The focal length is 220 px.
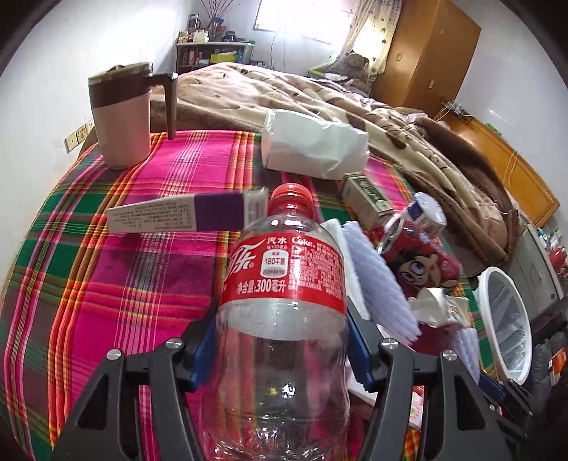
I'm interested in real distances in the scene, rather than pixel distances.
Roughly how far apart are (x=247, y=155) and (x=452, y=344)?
334 millimetres

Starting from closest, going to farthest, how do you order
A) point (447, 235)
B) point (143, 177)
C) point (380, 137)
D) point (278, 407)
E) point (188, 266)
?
point (278, 407)
point (188, 266)
point (143, 177)
point (447, 235)
point (380, 137)

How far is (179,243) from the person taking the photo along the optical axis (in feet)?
0.560

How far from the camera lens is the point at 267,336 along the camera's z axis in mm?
70

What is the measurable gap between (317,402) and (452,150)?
129.7 cm

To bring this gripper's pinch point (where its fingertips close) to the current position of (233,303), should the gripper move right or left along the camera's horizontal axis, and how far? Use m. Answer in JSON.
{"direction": "left", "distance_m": 0.018}

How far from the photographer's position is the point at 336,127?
24.9 centimetres

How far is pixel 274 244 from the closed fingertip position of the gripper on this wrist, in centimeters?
5.5

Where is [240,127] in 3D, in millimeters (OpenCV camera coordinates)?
(-88, -253, 417)

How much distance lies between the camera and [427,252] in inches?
6.44

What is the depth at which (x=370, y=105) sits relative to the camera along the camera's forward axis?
1.053 m

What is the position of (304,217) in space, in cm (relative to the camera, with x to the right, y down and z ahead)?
(1.1, -1.3, 10.5)

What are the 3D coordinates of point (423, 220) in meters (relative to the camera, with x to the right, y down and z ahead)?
(0.144, -0.025, 0.186)

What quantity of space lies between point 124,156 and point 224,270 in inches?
8.09

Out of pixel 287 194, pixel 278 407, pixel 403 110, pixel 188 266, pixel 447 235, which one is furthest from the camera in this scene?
pixel 403 110

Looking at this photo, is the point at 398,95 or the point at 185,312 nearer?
the point at 185,312

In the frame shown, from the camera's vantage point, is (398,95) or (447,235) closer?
(447,235)

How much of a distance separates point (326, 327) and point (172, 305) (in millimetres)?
114

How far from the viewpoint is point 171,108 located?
0.198 m

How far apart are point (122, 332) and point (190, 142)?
10.22 inches

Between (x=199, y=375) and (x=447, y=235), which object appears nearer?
(x=199, y=375)

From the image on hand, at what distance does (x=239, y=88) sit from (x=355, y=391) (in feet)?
2.940

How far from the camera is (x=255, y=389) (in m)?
0.062

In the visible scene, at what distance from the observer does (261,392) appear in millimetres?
61

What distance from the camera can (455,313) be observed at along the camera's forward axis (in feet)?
0.457

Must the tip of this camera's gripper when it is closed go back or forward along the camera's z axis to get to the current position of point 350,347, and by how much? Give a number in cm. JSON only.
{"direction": "back", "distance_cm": 4.4}

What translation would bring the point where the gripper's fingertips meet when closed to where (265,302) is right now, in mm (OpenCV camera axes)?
(-5, -14, -55)
